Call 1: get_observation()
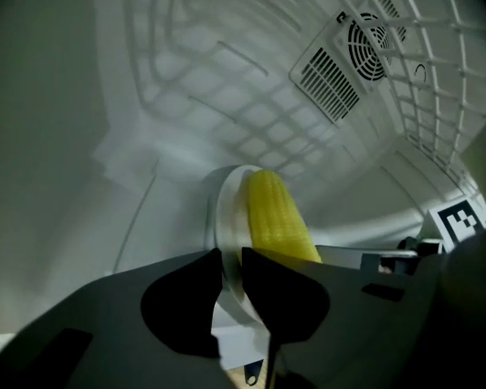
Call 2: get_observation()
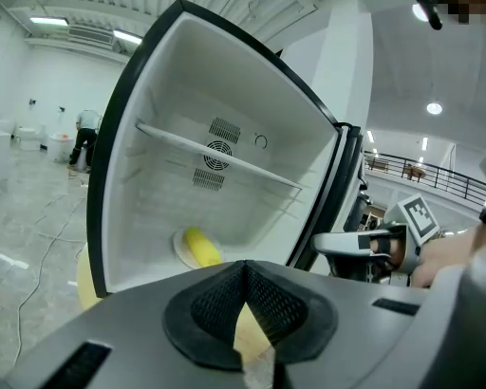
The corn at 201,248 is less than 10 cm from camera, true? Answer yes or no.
No.
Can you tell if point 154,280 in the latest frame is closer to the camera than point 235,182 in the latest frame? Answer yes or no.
Yes.
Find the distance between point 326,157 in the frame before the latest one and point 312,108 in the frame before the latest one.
8.5 cm.
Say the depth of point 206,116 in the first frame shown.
13.1 cm.
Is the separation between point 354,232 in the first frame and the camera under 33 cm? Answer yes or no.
Yes.
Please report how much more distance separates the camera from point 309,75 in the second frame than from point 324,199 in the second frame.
21.7 cm.
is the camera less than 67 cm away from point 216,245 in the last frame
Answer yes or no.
Yes.
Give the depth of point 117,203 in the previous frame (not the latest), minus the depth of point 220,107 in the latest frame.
-26.3 cm.
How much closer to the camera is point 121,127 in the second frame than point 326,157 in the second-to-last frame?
7.4 cm.
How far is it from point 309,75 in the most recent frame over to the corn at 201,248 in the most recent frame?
83.8 cm.
